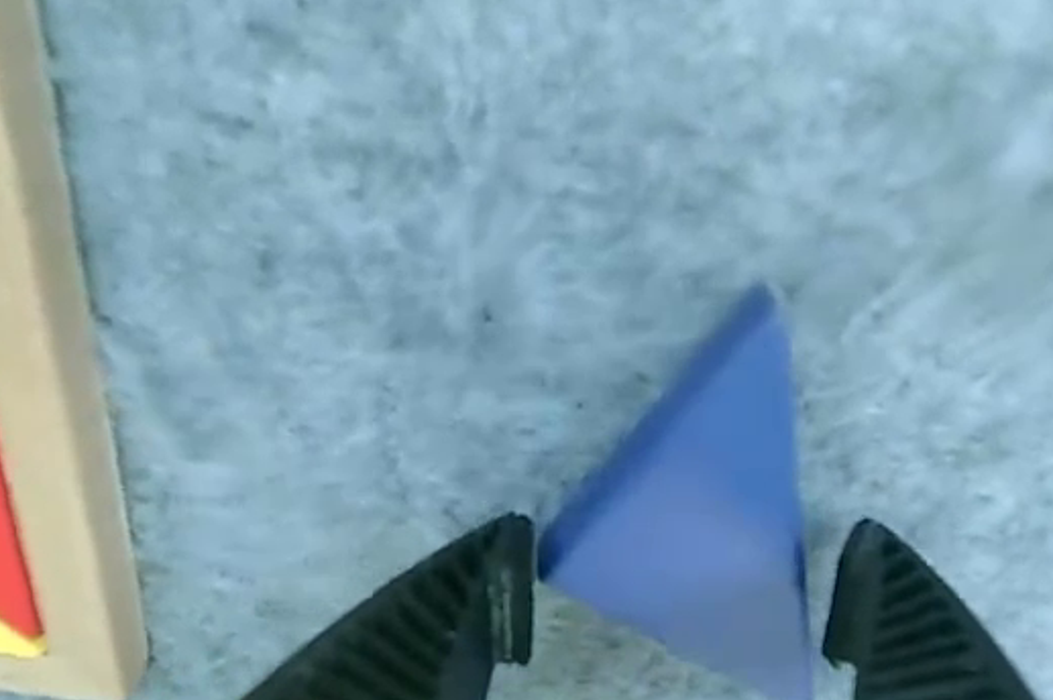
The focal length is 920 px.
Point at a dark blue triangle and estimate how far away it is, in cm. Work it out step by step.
Position in the image: (699, 505)
Opposite edges: (559, 511), (799, 496)
Size in pixels = √((799 - 559)² + (511 - 496)²) = 240 px
True size ≈ 3.2 cm
Distance = focal length · true size / size in pixels = 920 · 3.2 / 240 = 12.3 cm
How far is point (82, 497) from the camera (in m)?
0.119
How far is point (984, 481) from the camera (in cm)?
12.1
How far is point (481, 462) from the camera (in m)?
0.123
